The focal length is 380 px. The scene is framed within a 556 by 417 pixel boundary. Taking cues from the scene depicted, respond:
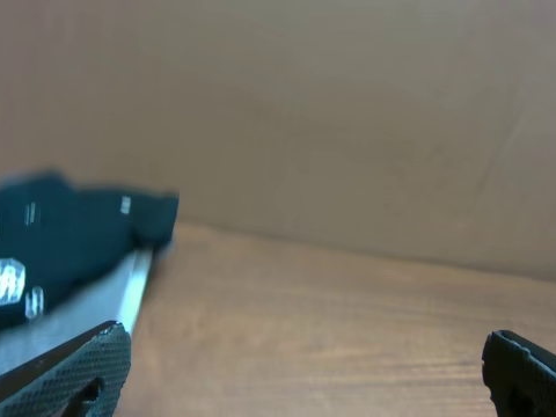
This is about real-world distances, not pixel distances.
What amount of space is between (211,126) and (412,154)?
31.2 centimetres

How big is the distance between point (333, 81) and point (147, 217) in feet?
1.020

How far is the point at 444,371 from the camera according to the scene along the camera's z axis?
15.86 inches

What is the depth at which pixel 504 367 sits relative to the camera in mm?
82

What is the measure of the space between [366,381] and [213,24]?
18.51 inches

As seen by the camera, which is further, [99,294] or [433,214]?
[433,214]

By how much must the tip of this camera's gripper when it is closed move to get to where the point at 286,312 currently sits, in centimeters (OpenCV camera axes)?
(0.4, 9.2, 36.3)

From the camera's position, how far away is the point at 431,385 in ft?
1.251

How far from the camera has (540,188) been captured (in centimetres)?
60.5

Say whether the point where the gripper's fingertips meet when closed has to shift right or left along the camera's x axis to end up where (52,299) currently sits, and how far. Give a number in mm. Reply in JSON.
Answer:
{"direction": "left", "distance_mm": 173}

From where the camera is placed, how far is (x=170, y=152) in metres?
0.587

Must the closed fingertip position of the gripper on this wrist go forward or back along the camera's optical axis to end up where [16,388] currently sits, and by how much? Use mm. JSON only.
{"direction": "back", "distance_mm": 30}

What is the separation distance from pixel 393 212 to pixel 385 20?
0.297 meters

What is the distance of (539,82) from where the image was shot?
0.523m

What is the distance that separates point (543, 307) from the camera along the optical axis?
578 millimetres

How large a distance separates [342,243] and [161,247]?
1.126ft

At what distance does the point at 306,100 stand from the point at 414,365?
1.232 ft

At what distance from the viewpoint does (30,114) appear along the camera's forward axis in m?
0.566

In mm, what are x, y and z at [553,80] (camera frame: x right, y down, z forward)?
(409, -191, 522)

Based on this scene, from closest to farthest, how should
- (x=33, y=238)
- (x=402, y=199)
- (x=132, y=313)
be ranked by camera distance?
1. (x=33, y=238)
2. (x=132, y=313)
3. (x=402, y=199)

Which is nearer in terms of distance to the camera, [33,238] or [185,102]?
[33,238]

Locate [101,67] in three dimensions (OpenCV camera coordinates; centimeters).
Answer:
(-24.0, -19.2, 53.3)

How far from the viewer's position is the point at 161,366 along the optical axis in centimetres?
35.2

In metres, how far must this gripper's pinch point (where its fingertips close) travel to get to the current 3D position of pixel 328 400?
0.291

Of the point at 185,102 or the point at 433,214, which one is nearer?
the point at 185,102

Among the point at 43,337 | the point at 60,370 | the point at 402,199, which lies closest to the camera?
the point at 60,370

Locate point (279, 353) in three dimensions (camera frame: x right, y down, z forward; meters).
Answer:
(0.002, 0.151, 0.391)
